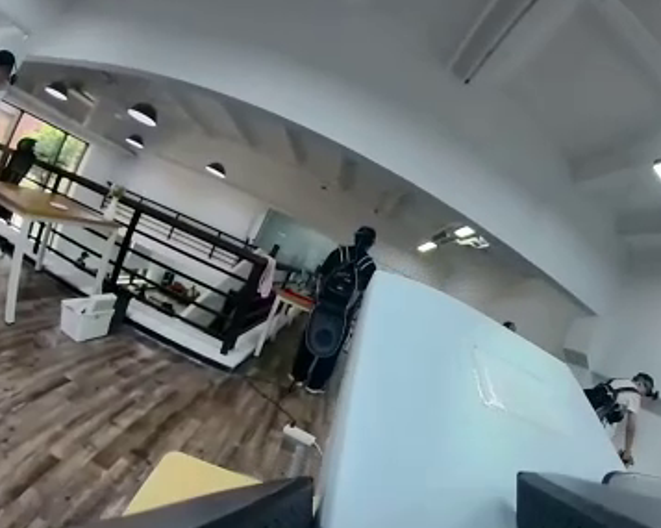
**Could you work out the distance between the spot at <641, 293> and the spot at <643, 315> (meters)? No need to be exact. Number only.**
0.3

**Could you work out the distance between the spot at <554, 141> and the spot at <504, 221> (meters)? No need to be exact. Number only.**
1.2

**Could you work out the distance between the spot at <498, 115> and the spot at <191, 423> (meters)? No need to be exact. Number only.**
3.7

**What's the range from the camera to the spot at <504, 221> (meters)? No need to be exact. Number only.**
2.5

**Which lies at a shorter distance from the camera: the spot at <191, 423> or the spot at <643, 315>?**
spot at <191, 423>

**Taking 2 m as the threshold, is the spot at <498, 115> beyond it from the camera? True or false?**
true

